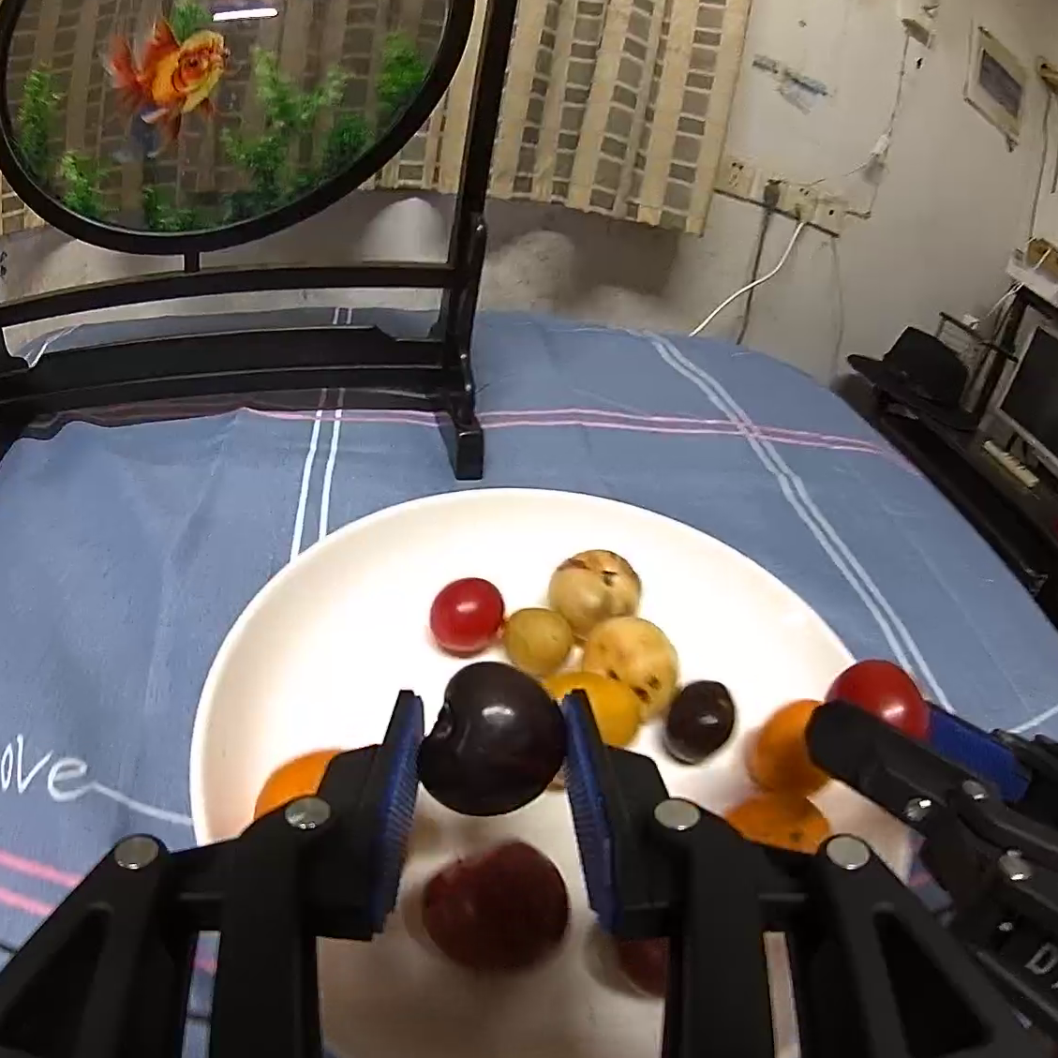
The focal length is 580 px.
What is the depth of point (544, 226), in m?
0.884
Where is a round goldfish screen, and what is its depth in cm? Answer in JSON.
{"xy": [209, 105], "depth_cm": 21.8}
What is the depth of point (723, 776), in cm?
19.7
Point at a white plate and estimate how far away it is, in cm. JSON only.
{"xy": [265, 658], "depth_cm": 18.8}
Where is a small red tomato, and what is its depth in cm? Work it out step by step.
Pixel: (467, 613)
Edge pixels: (429, 617), (504, 617)
Apparent size = 504 − 429 = 75 px
Physical size ≈ 2.9 cm
Distance = focal length × physical size ÷ apparent size = 580 × 2.9 ÷ 75 = 22.4 cm
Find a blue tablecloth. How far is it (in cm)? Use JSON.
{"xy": [22, 564], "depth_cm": 22.5}
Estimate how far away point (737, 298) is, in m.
0.984
